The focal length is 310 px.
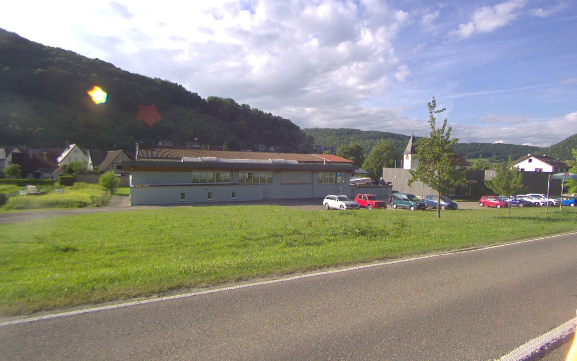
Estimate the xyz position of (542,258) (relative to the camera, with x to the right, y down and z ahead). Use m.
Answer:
(5.20, 1.53, 6.40)

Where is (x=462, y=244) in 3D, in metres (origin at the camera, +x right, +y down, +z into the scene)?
(4.50, 1.59, 8.11)

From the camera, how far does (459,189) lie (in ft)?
186

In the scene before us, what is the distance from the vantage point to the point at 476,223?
1372cm

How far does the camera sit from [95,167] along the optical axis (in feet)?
256

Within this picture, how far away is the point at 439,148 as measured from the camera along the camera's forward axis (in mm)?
18939

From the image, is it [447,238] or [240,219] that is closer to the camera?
[447,238]

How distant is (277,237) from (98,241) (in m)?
5.63

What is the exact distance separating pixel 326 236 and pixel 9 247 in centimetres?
925

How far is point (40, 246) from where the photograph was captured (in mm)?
8766

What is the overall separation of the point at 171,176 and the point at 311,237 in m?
32.0

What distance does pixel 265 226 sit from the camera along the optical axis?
12.6 meters

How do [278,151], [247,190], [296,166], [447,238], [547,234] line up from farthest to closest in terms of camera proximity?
1. [278,151]
2. [296,166]
3. [247,190]
4. [547,234]
5. [447,238]

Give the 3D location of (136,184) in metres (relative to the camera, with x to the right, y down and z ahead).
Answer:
(-16.59, 0.37, 34.24)

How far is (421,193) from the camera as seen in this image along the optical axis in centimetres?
5740

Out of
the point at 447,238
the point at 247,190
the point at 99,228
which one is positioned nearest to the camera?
the point at 447,238

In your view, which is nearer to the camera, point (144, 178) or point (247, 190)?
point (144, 178)

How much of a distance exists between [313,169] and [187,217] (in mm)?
30764

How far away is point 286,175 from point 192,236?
34204 millimetres

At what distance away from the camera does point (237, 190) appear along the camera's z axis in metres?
40.1

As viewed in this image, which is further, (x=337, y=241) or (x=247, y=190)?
(x=247, y=190)

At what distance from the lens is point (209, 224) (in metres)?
14.0

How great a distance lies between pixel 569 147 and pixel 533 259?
42115 millimetres
